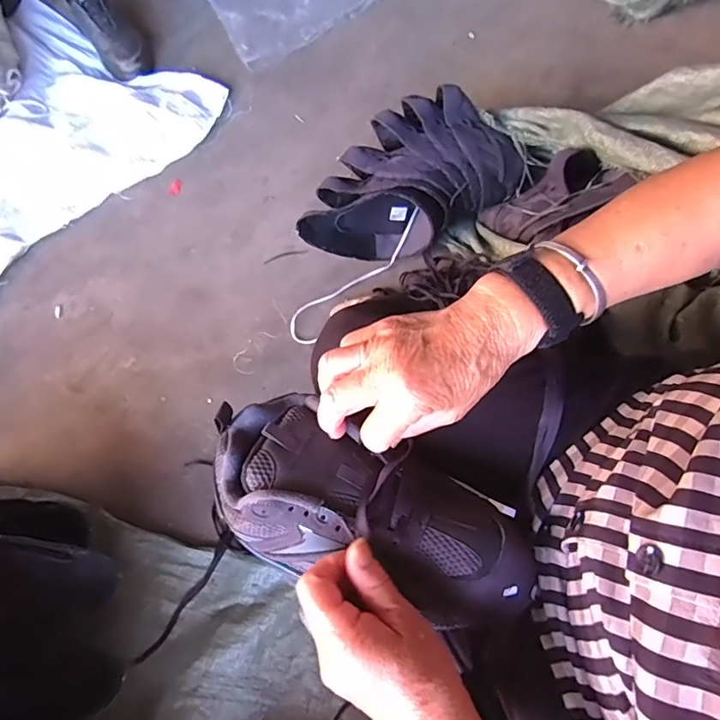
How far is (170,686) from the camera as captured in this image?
26.85 inches

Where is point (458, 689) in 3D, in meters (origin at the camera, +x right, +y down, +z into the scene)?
(0.057, 0.192, 0.288)

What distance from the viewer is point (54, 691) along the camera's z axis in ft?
2.132

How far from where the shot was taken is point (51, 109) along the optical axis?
41.59 inches

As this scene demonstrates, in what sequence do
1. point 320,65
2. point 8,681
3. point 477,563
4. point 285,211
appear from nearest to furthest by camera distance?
point 477,563, point 8,681, point 285,211, point 320,65

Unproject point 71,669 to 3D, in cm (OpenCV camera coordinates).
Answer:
(-38.8, 41.6, 66.4)

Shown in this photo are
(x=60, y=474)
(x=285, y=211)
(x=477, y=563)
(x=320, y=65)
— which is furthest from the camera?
(x=320, y=65)

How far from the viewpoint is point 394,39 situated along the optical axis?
1130 millimetres

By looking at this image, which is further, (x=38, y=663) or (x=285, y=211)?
(x=285, y=211)

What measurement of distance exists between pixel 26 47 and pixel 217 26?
1.455 feet

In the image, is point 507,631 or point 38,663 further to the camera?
point 38,663

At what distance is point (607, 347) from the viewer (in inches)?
23.66

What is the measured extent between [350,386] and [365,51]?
3.536 ft

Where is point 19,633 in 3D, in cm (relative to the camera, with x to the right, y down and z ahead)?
(-44.5, 35.8, 64.6)

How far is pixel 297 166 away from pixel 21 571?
0.831m

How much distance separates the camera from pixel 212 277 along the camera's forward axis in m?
0.927

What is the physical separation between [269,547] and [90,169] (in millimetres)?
962

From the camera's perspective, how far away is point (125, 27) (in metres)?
1.098

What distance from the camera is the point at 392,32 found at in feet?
3.729

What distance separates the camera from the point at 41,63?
1.117 m

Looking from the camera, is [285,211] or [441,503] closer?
[441,503]

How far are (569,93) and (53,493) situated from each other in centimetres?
132.1

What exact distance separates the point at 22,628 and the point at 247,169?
853 mm
